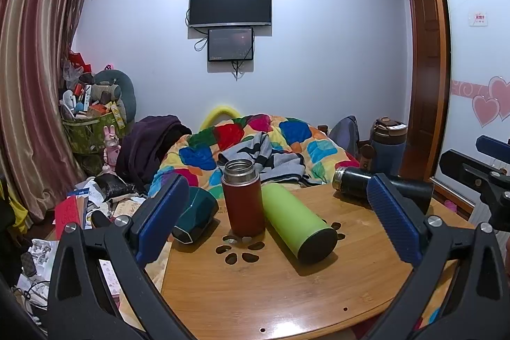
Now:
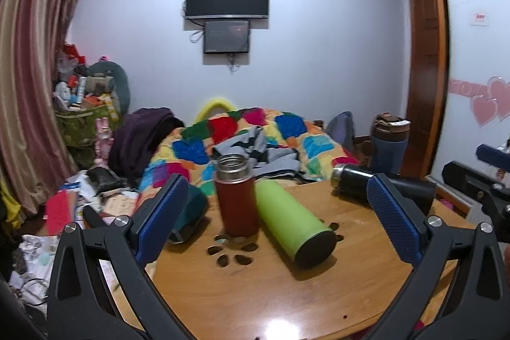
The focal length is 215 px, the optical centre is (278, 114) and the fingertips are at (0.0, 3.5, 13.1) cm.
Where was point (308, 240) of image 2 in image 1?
[309, 238]
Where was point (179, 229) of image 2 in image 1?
[189, 231]
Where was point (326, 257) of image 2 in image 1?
[328, 254]
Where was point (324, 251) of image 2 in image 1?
[325, 248]
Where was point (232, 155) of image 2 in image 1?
[239, 160]
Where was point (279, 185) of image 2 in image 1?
[283, 188]
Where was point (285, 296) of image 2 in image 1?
[289, 290]
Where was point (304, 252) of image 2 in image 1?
[306, 249]
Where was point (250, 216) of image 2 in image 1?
[256, 217]
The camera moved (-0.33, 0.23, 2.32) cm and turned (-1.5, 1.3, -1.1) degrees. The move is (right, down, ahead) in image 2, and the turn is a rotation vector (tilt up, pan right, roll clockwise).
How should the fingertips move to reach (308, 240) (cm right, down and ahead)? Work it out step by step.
Same point in image 1: (309, 238)
Lens distortion: too large to triangulate
Estimated depth ~ 21.9 cm
Right of the camera ~ 3.5 cm
Down from the camera ~ 14.8 cm
From the fingertips = (right, down, depth) - fingertips = (3.5, 14.8, 21.9) - (0.0, 3.5, 13.1) = (3.5, 11.3, 8.8) cm
Between the fingers? no
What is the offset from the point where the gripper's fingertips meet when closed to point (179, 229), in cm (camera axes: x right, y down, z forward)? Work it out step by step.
Same point in image 1: (189, 231)
Lens distortion: too large to triangulate
Estimated depth ~ 25.4 cm
Right of the camera ~ -14.3 cm
Down from the camera ~ 16.7 cm
From the fingertips = (right, down, depth) - fingertips = (-14.3, 16.7, 25.4) - (0.0, 3.5, 13.1) = (-14.3, 13.2, 12.3) cm
Between the fingers? no
